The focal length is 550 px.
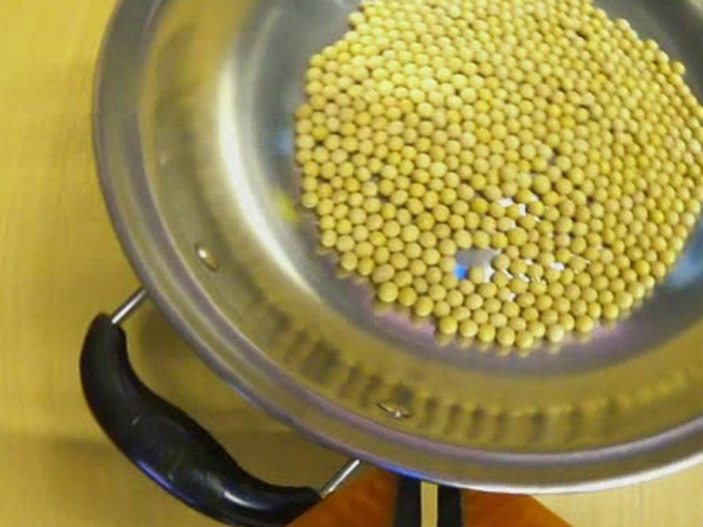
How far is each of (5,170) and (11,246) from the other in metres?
0.04

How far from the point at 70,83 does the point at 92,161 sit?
2.08 inches

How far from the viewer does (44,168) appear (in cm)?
21.3

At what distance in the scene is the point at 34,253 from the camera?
0.20 meters

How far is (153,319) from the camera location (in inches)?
7.77

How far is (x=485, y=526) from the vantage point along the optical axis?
0.342ft

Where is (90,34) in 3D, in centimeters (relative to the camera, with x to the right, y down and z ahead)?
(-13.7, -12.6, 23.0)

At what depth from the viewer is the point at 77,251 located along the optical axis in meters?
0.20

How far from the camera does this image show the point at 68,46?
228 millimetres

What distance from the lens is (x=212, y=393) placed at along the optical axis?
0.626 ft

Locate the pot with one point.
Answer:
[226,58]

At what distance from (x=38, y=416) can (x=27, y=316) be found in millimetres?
47

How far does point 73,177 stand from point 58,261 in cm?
4.2

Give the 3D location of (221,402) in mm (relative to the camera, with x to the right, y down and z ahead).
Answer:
(-49, 58, 190)

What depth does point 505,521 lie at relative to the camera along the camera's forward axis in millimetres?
105
